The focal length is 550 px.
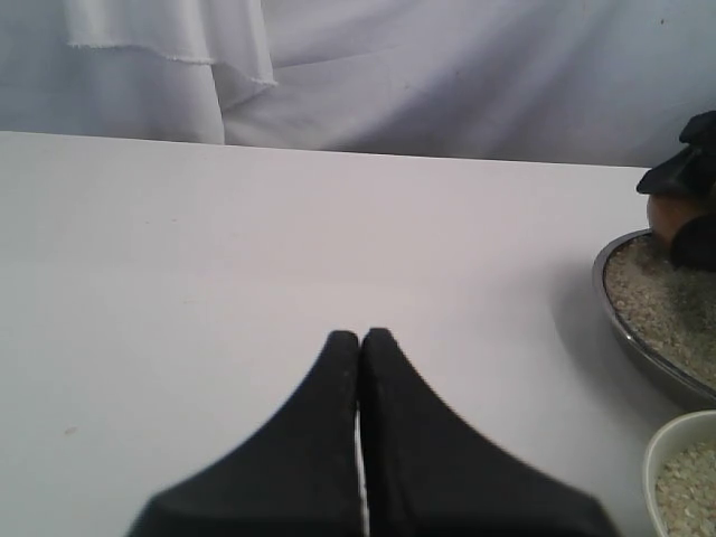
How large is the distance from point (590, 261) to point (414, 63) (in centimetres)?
41.5

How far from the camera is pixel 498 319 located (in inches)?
16.22

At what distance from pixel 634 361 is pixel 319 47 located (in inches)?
22.72

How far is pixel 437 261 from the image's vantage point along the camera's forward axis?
1.558 feet

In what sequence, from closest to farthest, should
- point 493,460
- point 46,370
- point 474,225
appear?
point 493,460 → point 46,370 → point 474,225

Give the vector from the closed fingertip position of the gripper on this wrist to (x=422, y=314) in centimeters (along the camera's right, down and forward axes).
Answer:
(4.8, 2.2, 29.5)

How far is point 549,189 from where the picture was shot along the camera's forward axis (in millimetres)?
590

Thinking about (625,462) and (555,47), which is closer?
(625,462)

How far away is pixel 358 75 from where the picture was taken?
78.0 centimetres

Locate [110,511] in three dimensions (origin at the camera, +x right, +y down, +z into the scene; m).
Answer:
(-0.127, 0.139, 0.288)

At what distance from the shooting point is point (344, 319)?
410 millimetres

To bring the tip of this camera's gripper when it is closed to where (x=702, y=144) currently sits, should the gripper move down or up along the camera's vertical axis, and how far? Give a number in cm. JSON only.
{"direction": "up", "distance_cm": 9.8}

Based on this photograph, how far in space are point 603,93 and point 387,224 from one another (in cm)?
46.2

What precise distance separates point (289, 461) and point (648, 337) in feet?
1.193

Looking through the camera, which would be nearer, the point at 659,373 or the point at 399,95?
the point at 659,373

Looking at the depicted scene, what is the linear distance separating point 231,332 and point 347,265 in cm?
11.8

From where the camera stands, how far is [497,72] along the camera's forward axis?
30.93 inches

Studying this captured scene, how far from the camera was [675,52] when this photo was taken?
0.750 m

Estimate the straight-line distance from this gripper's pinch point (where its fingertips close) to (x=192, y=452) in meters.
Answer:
0.233

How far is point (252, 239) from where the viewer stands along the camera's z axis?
19.50 inches

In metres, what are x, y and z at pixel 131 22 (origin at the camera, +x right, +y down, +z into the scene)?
(-0.284, -0.280, 0.705)

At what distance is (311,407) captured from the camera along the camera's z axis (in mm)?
83

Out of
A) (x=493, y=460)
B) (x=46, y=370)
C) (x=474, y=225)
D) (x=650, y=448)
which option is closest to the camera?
(x=493, y=460)

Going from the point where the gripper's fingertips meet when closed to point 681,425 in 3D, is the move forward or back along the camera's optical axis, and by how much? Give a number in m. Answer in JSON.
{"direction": "forward", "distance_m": 0.144}

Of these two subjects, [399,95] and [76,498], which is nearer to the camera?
[76,498]

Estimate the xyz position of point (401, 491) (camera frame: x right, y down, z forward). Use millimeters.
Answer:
(5, 26, 59)

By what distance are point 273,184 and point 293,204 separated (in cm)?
4.9
